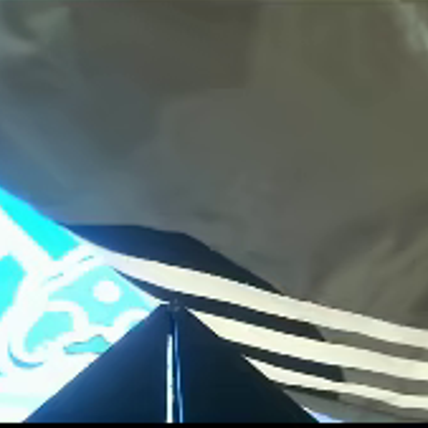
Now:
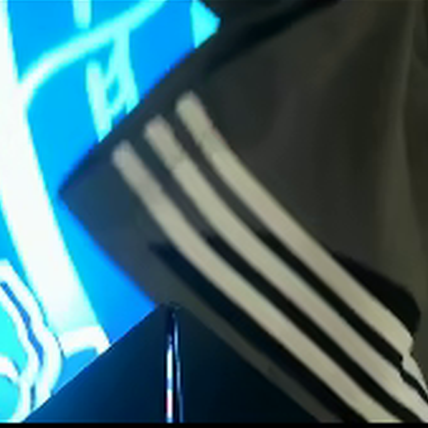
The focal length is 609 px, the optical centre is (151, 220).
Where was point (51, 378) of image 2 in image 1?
out of view
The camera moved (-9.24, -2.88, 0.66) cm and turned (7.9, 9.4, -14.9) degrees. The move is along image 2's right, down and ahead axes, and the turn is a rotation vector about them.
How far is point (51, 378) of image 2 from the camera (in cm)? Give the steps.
In image 1: out of view, so can't triangulate
Depth by eye ~ 24.5 cm
